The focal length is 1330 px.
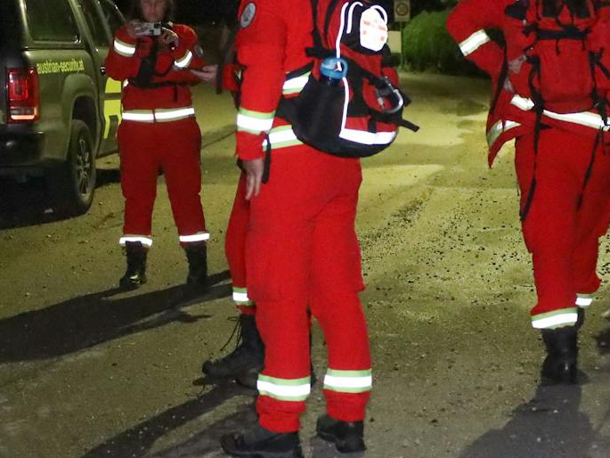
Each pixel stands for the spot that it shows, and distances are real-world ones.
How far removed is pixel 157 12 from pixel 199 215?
4.08ft

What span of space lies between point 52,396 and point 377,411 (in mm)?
1443

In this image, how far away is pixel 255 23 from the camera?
4.80 meters

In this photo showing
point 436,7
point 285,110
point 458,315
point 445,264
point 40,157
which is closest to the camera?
point 285,110

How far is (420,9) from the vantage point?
79.6 meters

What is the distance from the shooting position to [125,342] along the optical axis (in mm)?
6918

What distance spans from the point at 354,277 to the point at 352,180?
0.38 m

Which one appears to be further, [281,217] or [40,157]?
[40,157]

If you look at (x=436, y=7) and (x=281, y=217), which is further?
(x=436, y=7)

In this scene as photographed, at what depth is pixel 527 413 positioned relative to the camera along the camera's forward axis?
5.56 m

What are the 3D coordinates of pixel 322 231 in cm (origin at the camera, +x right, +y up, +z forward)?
(7, -1, 499)

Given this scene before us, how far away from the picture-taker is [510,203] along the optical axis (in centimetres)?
1149

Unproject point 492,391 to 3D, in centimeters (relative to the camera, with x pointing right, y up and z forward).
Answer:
(84, -73, 588)

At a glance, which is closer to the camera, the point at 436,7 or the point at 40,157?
the point at 40,157

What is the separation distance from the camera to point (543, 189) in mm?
5904

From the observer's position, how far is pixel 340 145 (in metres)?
4.82

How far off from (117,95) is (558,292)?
23.6 feet

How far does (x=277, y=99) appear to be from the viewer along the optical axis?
4760 mm

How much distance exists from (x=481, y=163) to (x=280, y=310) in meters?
10.1

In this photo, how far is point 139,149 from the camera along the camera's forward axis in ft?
26.6

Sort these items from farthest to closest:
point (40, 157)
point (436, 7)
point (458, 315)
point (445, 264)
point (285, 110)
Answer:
point (436, 7)
point (40, 157)
point (445, 264)
point (458, 315)
point (285, 110)

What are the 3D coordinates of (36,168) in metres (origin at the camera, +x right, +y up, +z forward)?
(-2.08, 0.46, 10.58)

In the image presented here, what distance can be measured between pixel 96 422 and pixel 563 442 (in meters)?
1.92
